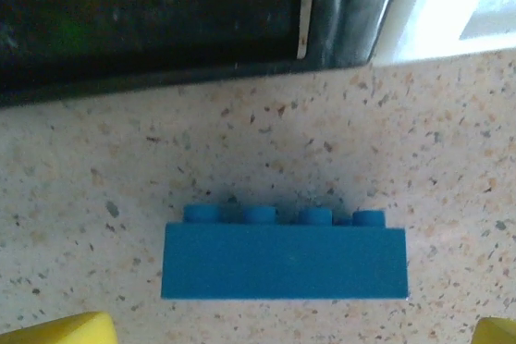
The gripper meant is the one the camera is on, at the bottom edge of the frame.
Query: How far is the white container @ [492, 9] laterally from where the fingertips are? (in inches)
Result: 1.5 inches right.
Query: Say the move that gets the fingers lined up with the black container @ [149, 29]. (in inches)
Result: 1.0 inches left, then 2.8 inches up.
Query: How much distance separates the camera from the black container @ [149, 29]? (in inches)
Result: Around 2.5 inches.
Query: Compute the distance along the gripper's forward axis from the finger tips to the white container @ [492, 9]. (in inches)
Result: Around 0.4 inches.
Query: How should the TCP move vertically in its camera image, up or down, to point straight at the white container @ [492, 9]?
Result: Up.
